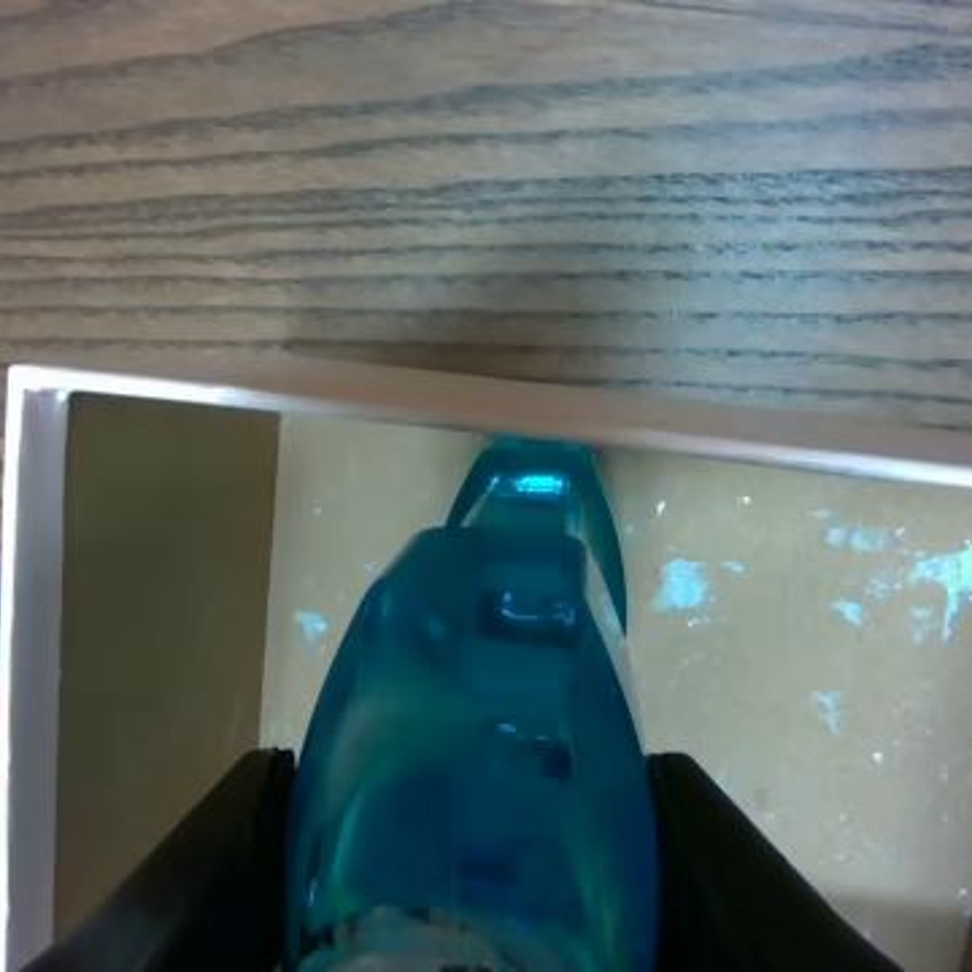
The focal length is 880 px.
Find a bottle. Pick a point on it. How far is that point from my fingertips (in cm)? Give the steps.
Where the fingertips would meet: pixel (463, 804), depth ≈ 9.5 cm
Bottle: pixel (468, 822), depth ≈ 7.3 cm
Ahead = object depth - fingertip depth = 7.3 - 9.5 = -2.2 cm
Right of the fingertips ≈ 0.0 cm
Down from the fingertips ≈ -0.6 cm
Straight-line distance = sqrt(ahead^2 + right^2 + down^2) = sqrt((-2.2)^2 + 0.0^2 + (-0.6)^2) = 2.3 cm
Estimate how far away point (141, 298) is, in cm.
21.8
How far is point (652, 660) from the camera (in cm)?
21.1
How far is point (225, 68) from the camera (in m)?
0.207
